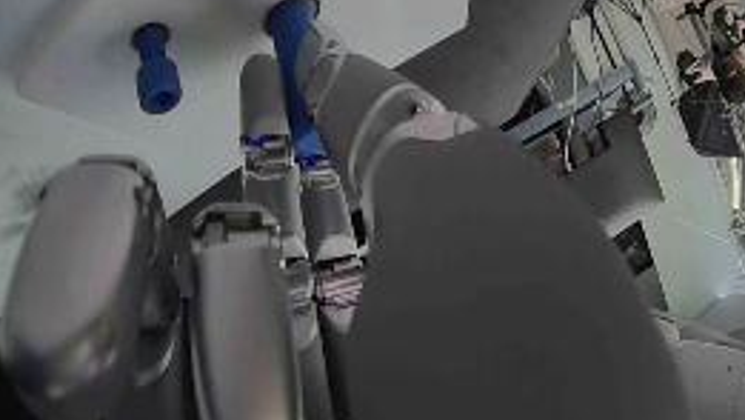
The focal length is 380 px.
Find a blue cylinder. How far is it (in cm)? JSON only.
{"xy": [158, 81], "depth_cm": 9.5}
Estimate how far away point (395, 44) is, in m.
0.210
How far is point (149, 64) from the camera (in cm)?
9.5
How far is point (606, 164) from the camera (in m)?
1.364
